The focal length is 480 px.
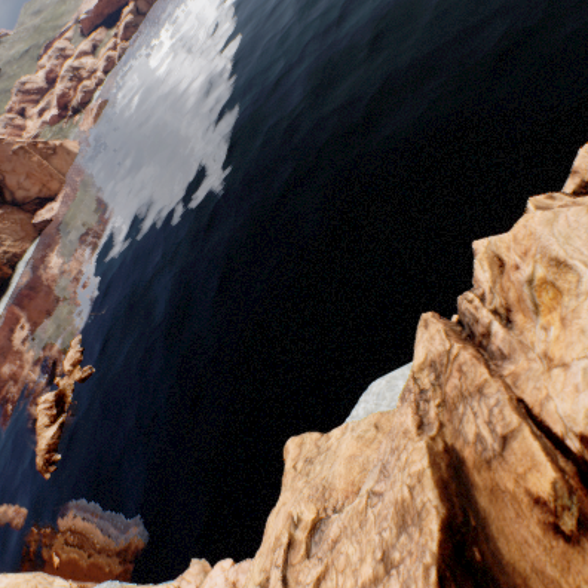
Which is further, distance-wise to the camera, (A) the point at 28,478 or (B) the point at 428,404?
(A) the point at 28,478

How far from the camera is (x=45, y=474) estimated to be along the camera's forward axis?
4978 centimetres

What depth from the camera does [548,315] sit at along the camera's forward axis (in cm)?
1196

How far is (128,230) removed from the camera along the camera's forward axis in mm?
65491

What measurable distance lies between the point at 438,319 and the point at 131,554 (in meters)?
32.2

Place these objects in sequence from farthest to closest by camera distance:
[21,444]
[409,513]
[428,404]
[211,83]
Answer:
[211,83], [21,444], [428,404], [409,513]

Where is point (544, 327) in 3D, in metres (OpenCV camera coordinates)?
(5.60, 0.68, 12.00)

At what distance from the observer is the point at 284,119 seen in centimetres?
5126

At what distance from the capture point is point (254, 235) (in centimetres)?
4513

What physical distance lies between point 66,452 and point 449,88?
165 feet

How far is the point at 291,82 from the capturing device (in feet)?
177

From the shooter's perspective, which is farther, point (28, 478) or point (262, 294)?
point (28, 478)

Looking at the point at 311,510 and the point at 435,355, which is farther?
the point at 311,510

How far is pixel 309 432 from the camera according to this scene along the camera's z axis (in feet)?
104

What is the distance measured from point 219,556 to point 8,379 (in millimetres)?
54871

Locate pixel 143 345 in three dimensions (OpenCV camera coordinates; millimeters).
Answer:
(-16170, 5292, 49102)

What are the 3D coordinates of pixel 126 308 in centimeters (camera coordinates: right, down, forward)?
(-2031, 159, 5517)

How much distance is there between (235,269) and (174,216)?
59.4 ft

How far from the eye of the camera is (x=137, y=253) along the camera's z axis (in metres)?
60.2

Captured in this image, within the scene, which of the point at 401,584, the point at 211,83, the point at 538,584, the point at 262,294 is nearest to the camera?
the point at 538,584

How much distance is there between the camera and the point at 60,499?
151 feet

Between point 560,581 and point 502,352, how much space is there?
16.2ft

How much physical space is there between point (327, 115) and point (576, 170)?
32533 mm
